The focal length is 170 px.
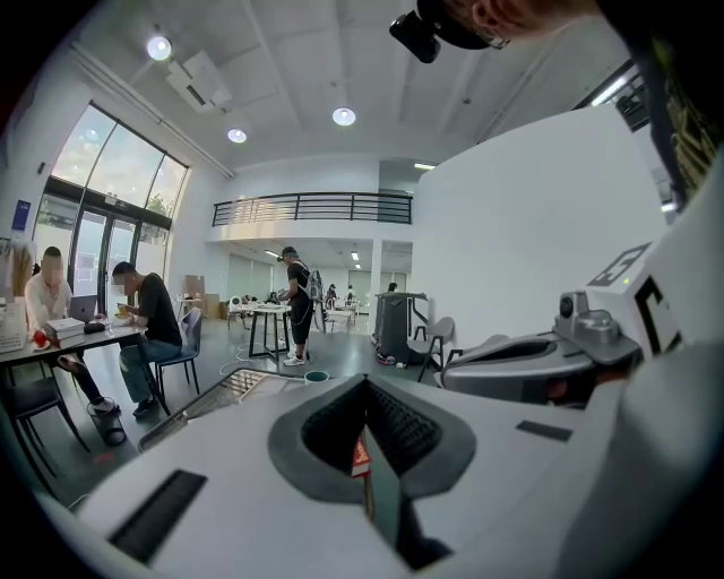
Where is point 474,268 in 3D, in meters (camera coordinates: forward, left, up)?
(1.620, -1.202, 0.232)

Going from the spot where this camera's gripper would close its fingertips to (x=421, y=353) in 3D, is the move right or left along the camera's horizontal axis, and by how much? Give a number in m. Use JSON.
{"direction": "right", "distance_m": 0.667}

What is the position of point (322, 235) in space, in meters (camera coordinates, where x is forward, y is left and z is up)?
(4.051, 0.978, 1.357)

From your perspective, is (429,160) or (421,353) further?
(429,160)

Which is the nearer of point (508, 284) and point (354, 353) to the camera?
point (508, 284)

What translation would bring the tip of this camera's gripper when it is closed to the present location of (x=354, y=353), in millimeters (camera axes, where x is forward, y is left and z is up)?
(2739, 142, -1051)

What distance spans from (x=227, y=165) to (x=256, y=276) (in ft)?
15.172

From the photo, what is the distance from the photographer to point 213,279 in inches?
179.99

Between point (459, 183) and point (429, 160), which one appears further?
point (429, 160)

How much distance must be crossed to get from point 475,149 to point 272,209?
4871 millimetres

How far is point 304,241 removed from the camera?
14.581ft

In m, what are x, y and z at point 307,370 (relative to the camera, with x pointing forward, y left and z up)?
(2.095, 0.740, -1.079)

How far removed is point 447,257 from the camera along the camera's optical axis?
7.421 ft

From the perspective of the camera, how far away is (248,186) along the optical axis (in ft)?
14.204

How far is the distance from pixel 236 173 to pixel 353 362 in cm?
689.0

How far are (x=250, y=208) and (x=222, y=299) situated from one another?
327.7 centimetres

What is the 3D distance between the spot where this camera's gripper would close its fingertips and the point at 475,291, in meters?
1.889

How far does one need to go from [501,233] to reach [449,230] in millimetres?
1044

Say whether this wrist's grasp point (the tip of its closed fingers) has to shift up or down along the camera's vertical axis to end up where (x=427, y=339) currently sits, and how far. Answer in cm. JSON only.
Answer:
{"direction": "down", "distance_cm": 65.5}

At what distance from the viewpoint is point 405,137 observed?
134.62 inches

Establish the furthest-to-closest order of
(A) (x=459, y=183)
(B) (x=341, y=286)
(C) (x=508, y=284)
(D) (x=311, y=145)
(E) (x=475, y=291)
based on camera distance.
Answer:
(B) (x=341, y=286) > (D) (x=311, y=145) > (A) (x=459, y=183) > (E) (x=475, y=291) > (C) (x=508, y=284)

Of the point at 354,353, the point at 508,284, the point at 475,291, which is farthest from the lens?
the point at 354,353

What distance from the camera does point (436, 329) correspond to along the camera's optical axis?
6.767ft

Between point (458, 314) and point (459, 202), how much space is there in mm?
1442

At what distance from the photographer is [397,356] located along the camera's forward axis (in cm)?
238.8

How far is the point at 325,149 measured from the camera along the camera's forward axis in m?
3.936

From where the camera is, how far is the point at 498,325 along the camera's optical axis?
122.4 centimetres
